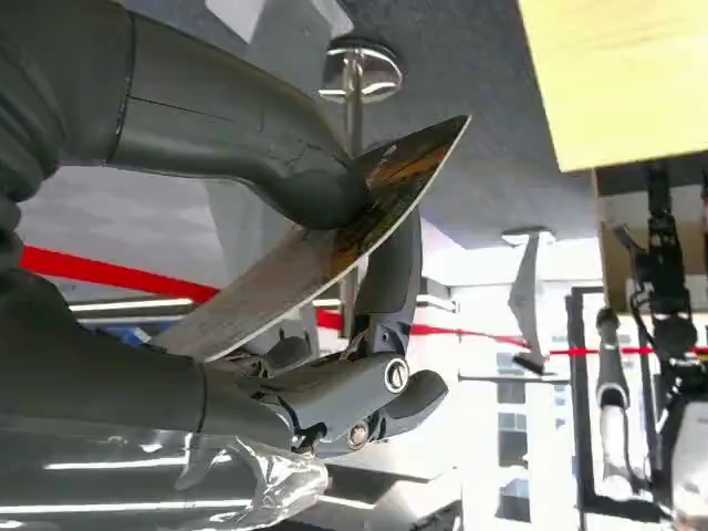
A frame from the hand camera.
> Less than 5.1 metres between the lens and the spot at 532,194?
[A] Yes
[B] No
A
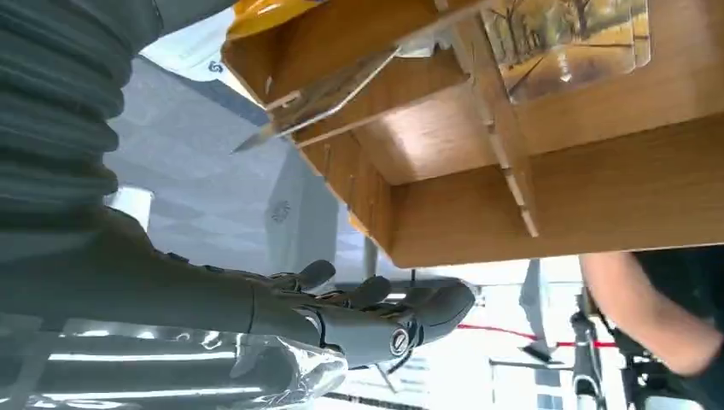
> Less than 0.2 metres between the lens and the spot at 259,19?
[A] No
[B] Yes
B
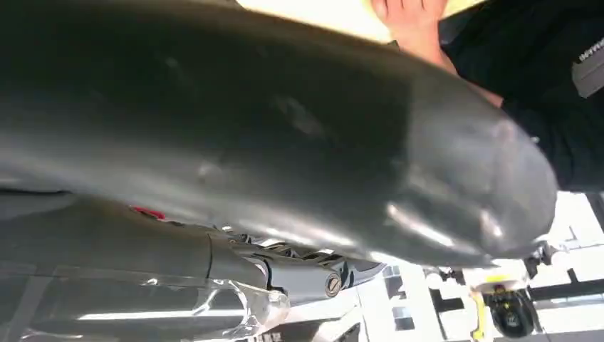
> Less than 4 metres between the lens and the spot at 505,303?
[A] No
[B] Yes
B
